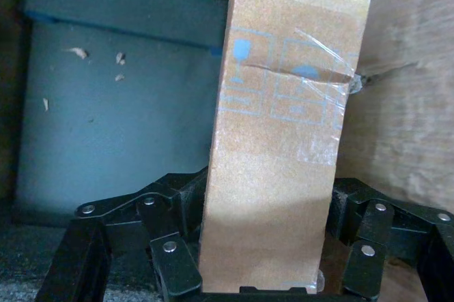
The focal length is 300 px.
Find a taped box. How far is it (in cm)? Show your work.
Pixel: (300, 104)
Edge pixels: (214, 130), (338, 146)
Apparent size = sqrt((338 - 214)^2 + (146 - 130)^2) = 125 px
Actual size: about 5.0 cm
Distance = focal length * actual size / apparent size = 300 * 5.0 / 125 = 12.0 cm
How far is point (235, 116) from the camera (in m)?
0.116
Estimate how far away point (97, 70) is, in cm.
26.1
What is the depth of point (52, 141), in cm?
26.4
